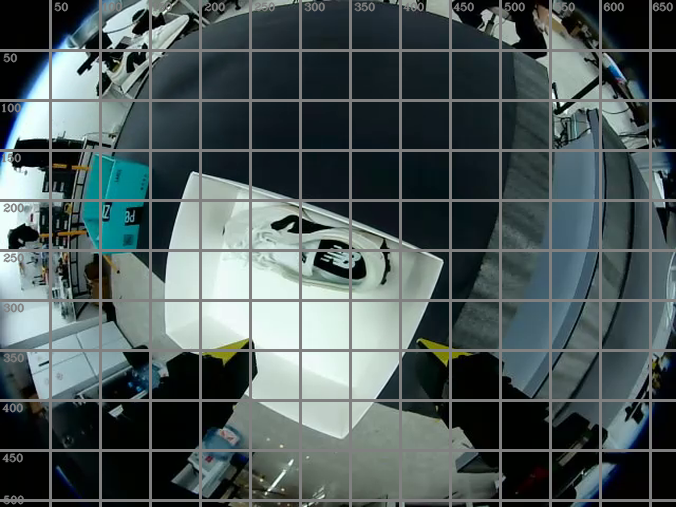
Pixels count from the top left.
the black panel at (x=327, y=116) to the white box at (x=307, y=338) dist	42.9 cm
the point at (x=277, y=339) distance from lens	42.3 cm
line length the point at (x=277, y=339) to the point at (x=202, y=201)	30.1 cm
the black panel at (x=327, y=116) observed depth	36.6 cm
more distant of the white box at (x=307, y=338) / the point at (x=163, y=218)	The point at (x=163, y=218)
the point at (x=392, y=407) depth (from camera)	38.8 cm
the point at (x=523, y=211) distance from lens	30.5 cm
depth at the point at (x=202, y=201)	32.5 cm
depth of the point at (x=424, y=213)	34.9 cm
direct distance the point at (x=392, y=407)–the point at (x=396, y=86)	65.8 cm
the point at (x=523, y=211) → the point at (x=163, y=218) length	85.8 cm
